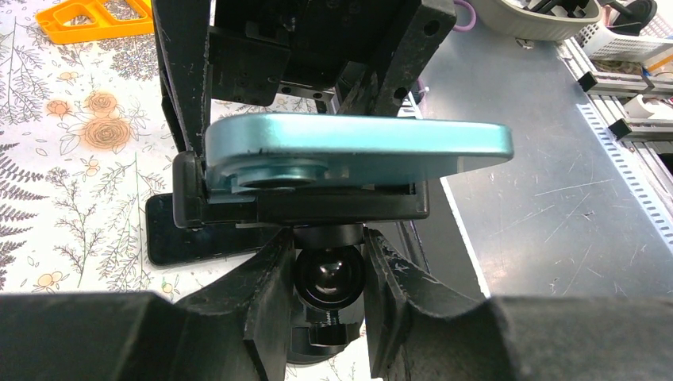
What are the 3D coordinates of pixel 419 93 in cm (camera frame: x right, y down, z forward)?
(12.0, -14.9, 50.2)

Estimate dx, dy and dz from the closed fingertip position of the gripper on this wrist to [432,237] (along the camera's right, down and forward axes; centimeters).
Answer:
(11.1, 3.1, 24.3)

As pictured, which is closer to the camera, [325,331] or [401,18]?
[325,331]

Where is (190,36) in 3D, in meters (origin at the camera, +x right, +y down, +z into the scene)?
(-0.056, -0.059, 0.128)

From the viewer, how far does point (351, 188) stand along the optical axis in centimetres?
11.4

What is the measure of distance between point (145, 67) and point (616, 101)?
806 mm

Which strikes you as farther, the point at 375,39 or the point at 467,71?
the point at 467,71

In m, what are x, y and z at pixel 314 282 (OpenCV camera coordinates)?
(-0.009, 0.032, 0.124)

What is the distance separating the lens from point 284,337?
0.092m

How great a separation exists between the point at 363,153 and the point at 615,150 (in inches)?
27.08

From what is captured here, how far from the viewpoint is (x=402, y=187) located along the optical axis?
0.118 meters

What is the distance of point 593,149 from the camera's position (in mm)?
557

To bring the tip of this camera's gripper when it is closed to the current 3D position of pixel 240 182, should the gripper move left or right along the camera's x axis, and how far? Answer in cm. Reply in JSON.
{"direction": "left", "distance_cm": 2.2}

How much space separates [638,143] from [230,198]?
75.8cm

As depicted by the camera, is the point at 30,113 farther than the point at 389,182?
Yes

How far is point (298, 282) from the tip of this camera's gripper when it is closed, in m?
0.031

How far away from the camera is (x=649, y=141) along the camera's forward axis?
61.0 centimetres

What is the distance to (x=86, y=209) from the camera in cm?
31.2

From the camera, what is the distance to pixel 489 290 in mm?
380

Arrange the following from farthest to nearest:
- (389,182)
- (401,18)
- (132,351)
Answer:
1. (401,18)
2. (389,182)
3. (132,351)

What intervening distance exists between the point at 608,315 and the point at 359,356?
314 millimetres

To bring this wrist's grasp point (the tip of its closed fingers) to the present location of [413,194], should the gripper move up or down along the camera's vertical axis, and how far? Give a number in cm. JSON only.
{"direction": "up", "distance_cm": 1.8}

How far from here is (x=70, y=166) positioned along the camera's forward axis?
0.326 meters

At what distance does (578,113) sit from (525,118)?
0.132 metres

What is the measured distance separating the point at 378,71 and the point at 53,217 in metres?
0.316

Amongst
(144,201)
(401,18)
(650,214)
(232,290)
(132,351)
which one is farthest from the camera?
(650,214)

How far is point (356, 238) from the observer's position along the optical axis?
0.128 m
